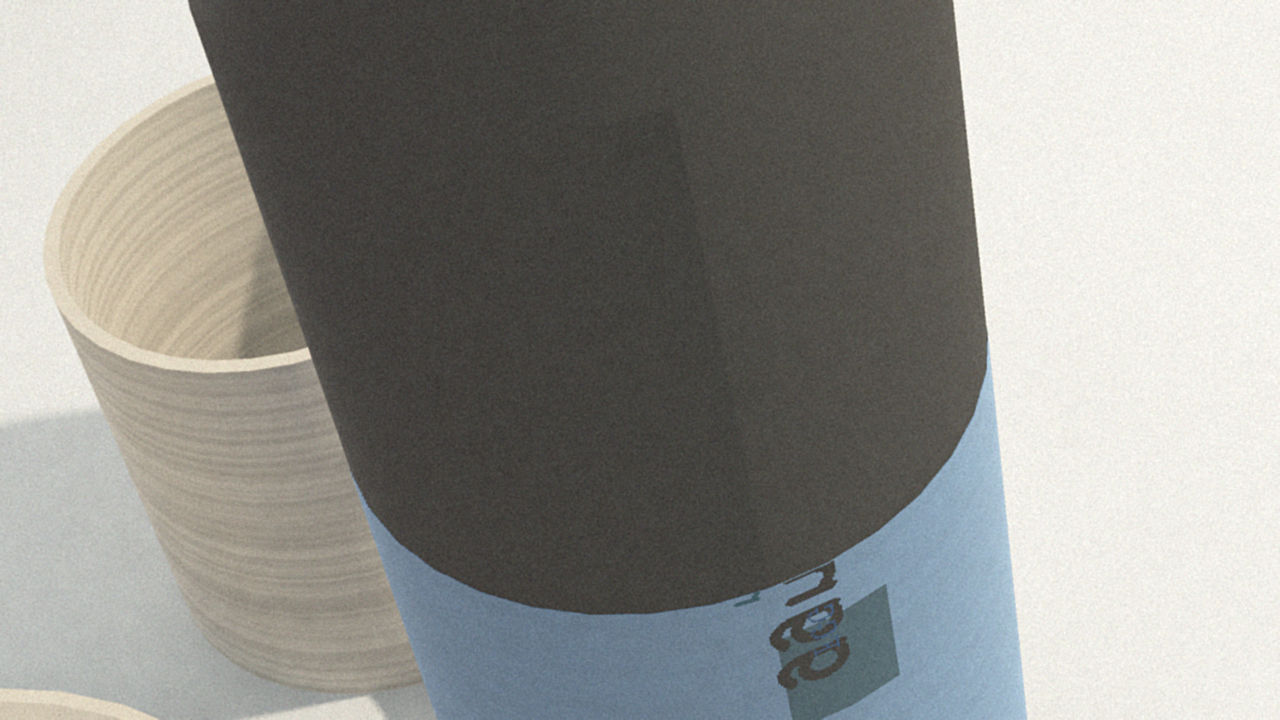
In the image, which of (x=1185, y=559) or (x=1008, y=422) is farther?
(x=1008, y=422)

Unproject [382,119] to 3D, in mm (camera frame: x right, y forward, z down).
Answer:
(-27, 281, -25)

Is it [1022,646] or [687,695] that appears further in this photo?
[1022,646]

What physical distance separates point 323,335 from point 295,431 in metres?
0.161

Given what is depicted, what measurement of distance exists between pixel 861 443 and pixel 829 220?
3.6 centimetres

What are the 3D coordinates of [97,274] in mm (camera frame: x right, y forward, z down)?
(-106, 523, -17)

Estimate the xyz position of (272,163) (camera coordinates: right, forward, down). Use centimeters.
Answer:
(-4.1, 30.1, -2.2)

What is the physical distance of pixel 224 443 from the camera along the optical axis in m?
0.484

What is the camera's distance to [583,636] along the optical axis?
1.101ft

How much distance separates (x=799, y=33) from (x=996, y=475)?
102mm

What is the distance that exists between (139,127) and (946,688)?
233 mm

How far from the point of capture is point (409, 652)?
0.525m

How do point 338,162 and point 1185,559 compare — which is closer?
point 338,162

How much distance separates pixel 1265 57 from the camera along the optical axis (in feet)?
2.053

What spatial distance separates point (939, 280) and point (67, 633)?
0.949 ft

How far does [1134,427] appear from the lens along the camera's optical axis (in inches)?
21.64

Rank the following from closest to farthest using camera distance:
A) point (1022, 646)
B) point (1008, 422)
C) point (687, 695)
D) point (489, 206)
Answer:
point (489, 206)
point (687, 695)
point (1022, 646)
point (1008, 422)

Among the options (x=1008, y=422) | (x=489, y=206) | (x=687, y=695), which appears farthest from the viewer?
(x=1008, y=422)

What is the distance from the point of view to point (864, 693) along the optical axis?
0.351 meters

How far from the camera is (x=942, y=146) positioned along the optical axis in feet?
1.028

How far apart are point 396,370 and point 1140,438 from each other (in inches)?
10.59

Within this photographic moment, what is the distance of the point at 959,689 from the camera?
14.48 inches

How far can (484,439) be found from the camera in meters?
0.313
